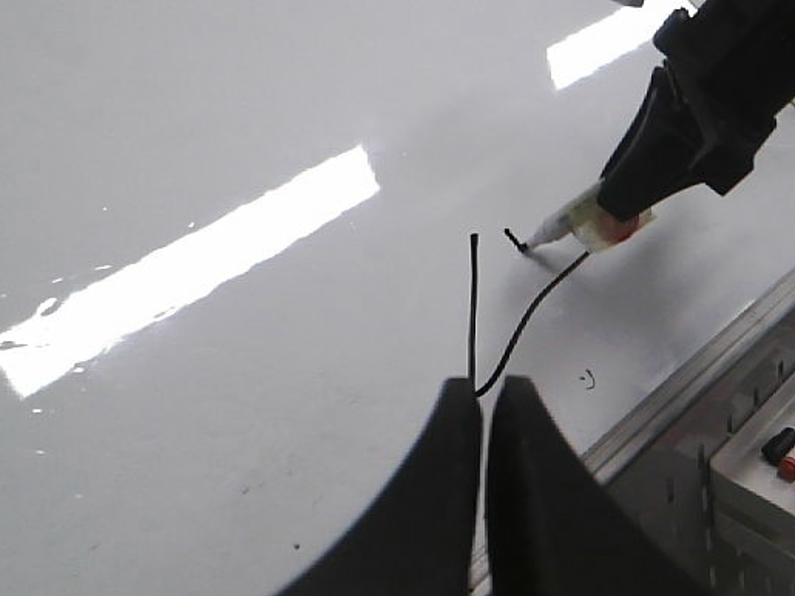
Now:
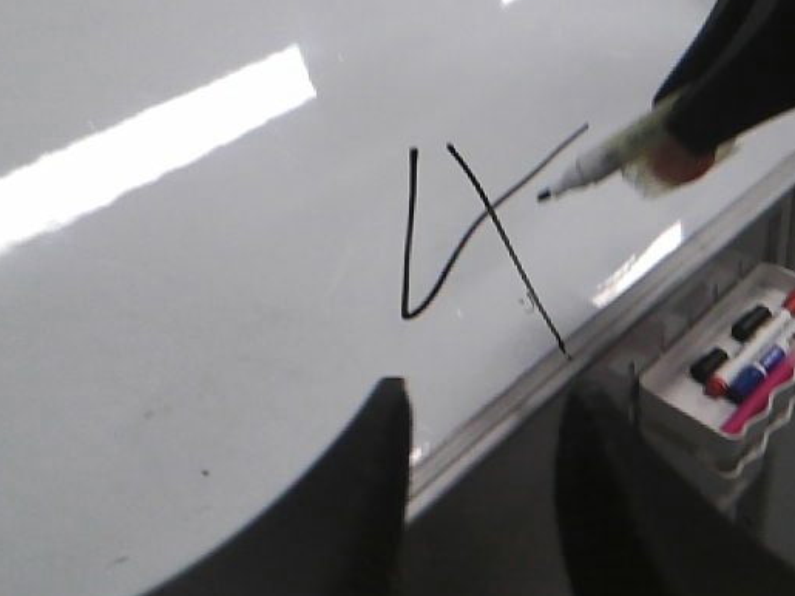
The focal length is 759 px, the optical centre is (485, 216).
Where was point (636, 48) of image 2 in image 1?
hidden
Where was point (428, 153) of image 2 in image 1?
[487, 237]
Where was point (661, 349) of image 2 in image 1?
[729, 430]
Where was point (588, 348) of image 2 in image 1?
[650, 425]
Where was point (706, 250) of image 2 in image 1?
[762, 324]
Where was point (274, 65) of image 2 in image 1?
[342, 163]
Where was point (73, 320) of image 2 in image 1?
[173, 400]
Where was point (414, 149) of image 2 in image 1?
[474, 233]
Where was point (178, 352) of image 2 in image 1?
[264, 429]
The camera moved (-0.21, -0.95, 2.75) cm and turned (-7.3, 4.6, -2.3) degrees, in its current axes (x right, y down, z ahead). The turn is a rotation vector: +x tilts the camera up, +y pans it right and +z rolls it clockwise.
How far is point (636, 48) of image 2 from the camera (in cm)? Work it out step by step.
Same point in image 1: hidden, so can't triangulate
Depth ≈ 54.2 cm
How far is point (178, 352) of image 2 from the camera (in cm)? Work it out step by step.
Same point in image 1: (264, 429)
Lens distortion: small
Without the rotation = (264, 429) rotated by (7.3, -4.6, 2.3) degrees = (196, 322)
Shift in y = 322 − 352 = -30 px
Pixels from centre = 322 − 216 = 106 px
Depth = (focal length × move down − pixels from centre × move ahead) / shift = (759 × (-0.95) − 106 × 2.75) / (-30) = (-721.05 − 291.5) / (-30) = -1012.55 / (-30) = 33.8 cm
